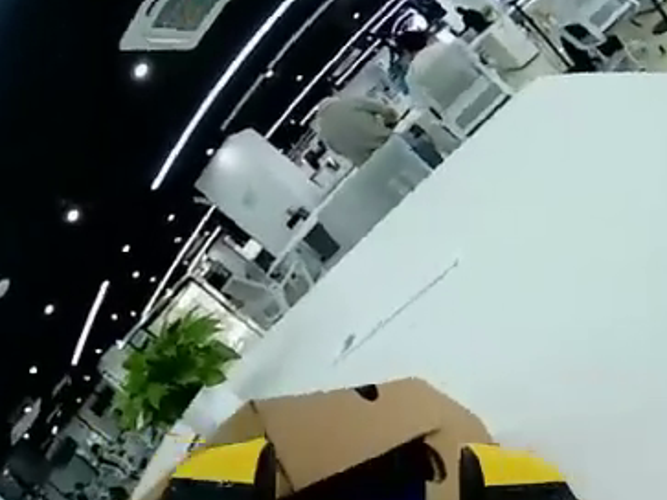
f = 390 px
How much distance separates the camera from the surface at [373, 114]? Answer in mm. 2786
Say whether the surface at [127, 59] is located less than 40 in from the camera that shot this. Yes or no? No.
